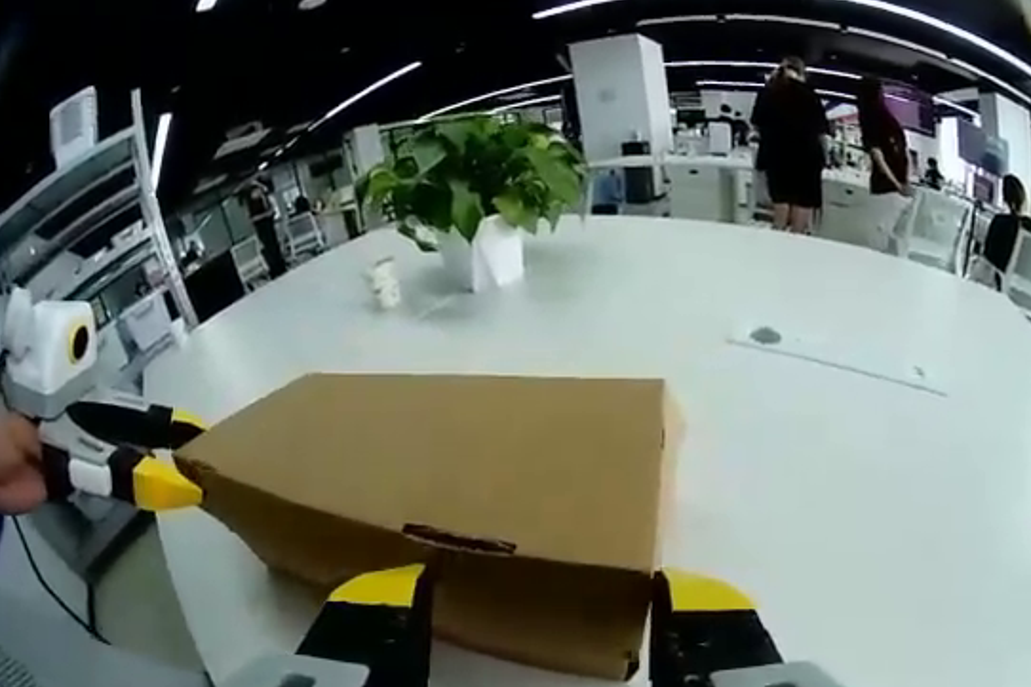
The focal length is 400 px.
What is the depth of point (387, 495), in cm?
14.4
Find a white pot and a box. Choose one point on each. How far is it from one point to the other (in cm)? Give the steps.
White pot: at (499, 255), depth ~ 64.9 cm
Box: at (465, 455), depth ~ 16.4 cm
Difference across the image ~ 24.7 cm
Depth difference = 64.9 - 16.4 = 48.5 cm
Total distance = sqrt(difference across the image**2 + depth difference**2) = sqrt(24.7**2 + 48.5**2) = 54.4 cm
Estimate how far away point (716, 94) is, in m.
4.518
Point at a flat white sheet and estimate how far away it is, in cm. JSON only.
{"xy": [834, 358], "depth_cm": 36.7}
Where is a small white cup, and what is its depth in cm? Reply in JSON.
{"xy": [381, 284], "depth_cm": 66.2}
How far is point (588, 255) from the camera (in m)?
0.761
